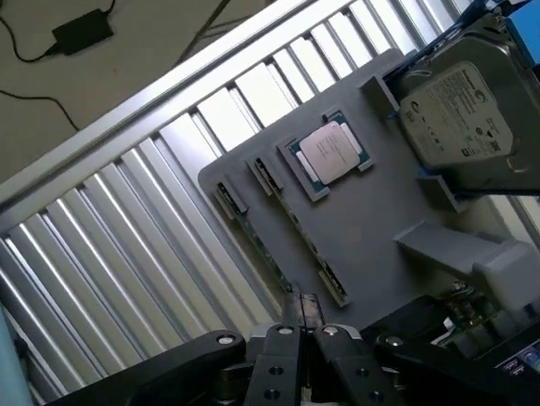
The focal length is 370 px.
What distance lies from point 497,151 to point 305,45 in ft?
0.60

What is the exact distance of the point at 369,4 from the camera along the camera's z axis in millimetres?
322

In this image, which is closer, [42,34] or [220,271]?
[220,271]

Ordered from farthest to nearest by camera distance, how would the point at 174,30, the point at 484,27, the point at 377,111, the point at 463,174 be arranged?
the point at 174,30
the point at 377,111
the point at 463,174
the point at 484,27

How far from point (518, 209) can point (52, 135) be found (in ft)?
4.31

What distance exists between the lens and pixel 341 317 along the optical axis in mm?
323

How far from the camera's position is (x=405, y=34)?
321 mm

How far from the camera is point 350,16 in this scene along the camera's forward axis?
32.0cm

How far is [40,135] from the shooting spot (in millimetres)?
1205

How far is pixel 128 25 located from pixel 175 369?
131.4 centimetres

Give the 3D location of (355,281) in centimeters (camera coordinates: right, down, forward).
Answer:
(7.6, 6.9, 32.3)

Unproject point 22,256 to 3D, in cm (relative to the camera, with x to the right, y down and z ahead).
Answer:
(-22.5, 4.9, 33.0)

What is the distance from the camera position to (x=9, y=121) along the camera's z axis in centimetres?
120.0

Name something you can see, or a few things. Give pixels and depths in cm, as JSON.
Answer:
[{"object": "power adapter", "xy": [82, 30], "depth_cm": 116.3}, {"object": "ram", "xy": [252, 236], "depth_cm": 30.1}]

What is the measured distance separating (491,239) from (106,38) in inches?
49.32

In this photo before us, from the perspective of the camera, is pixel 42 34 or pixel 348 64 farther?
pixel 42 34

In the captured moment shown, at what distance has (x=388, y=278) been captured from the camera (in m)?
0.32

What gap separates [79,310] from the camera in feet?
1.09
